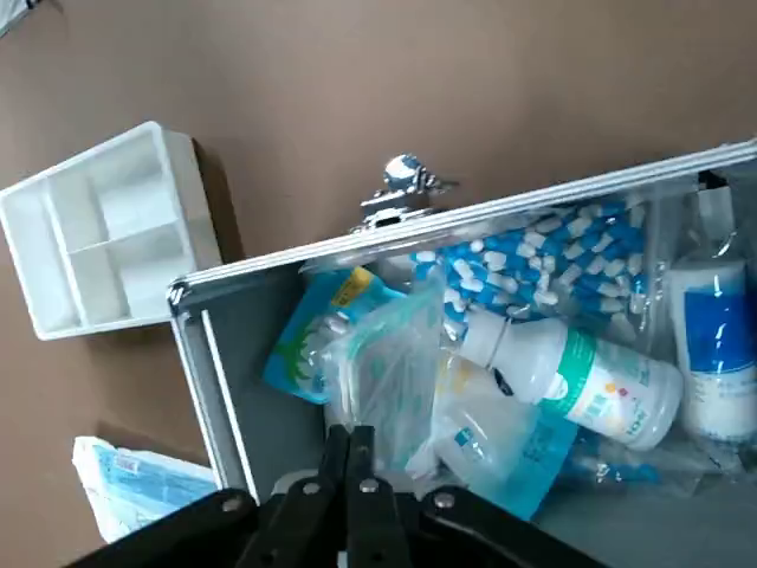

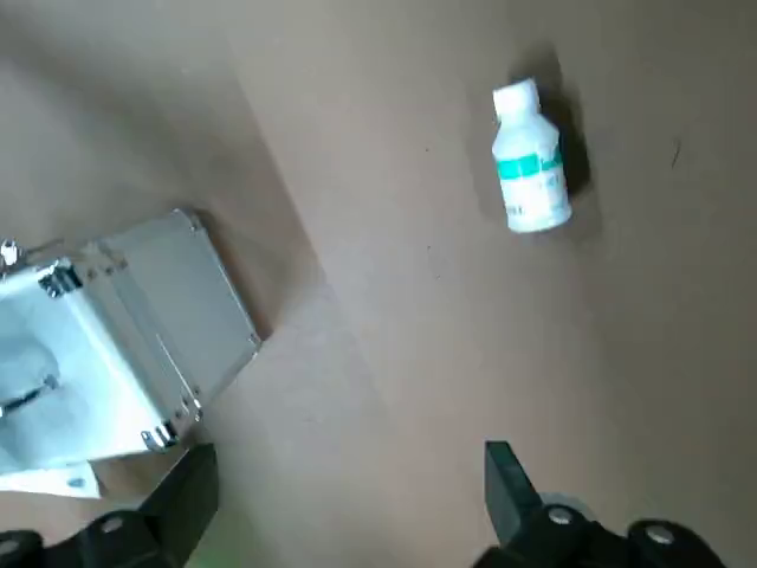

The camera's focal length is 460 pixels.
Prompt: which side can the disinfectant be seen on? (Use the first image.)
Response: right

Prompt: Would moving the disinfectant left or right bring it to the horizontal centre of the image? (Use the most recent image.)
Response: left

